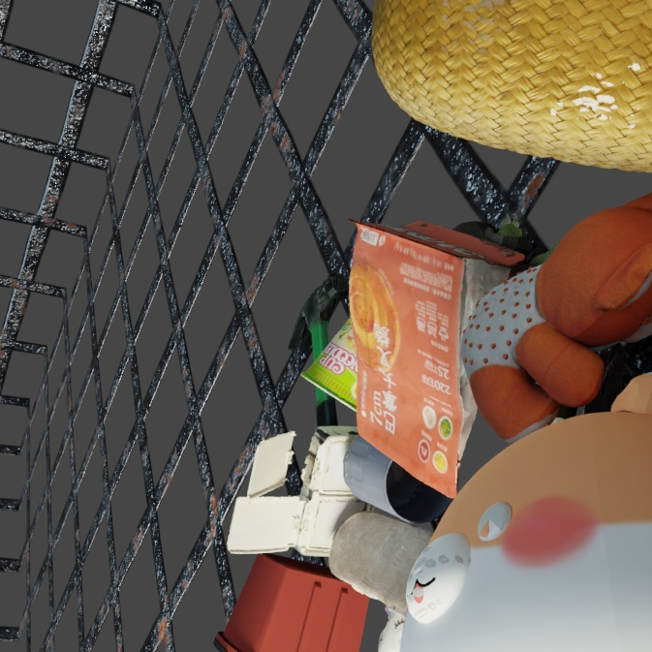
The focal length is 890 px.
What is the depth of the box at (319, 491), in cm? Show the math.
Edge pixels: (233, 508), (369, 509)
Physical span ≈ 14.6 cm
Apparent span = √((369 - 233)² + (509 - 508)²) = 136 px
Distance = focal length × physical span / apparent span = 890 × 14.6 / 136 = 95.5 cm
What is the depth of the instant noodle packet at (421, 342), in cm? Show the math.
Edge pixels: (451, 229), (386, 457)
Physical span ≈ 21.2 cm
Apparent span = √((451 - 386)² + (457 - 229)²) = 237 px
Distance = focal length × physical span / apparent span = 890 × 21.2 / 237 = 79.6 cm
